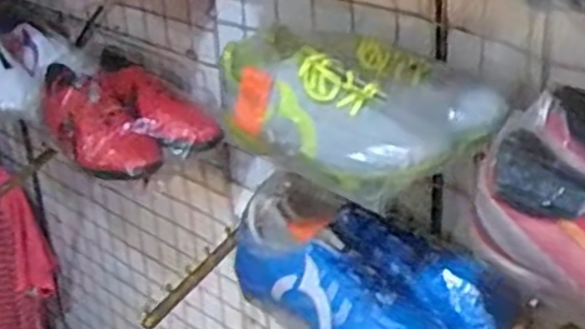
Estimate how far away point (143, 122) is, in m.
0.956
